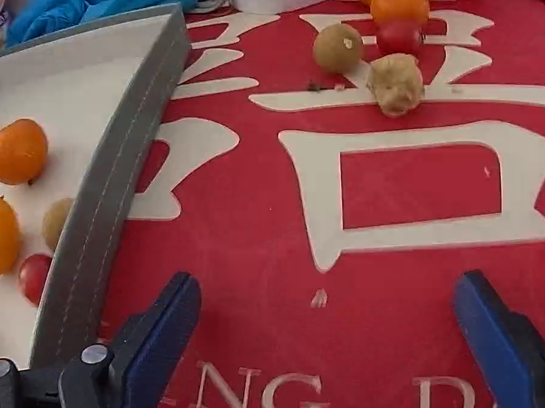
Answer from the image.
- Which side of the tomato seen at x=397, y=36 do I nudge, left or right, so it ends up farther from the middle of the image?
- left
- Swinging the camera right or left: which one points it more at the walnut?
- right
